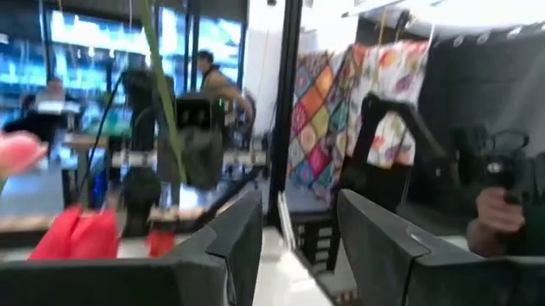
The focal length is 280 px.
farthest of the point at [325, 136] and the point at [452, 120] = The point at [325, 136]
est. distance the point at [452, 120] to the point at [325, 136] = 1.4 m
the point at [15, 87] distance to camera = 3.2 m
the point at [42, 65] vs the point at [356, 124] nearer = The point at [356, 124]
